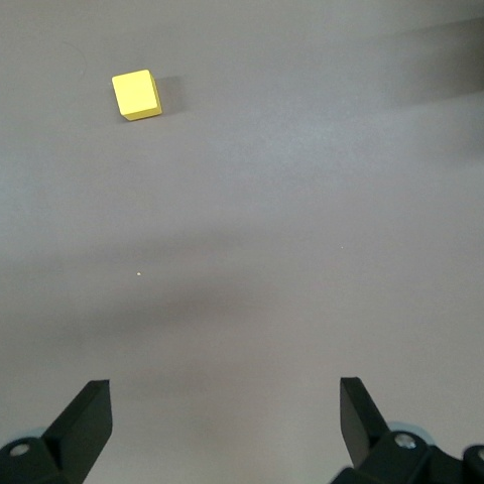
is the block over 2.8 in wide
No
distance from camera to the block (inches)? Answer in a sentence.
The block appears at a camera distance of 19.8 in.
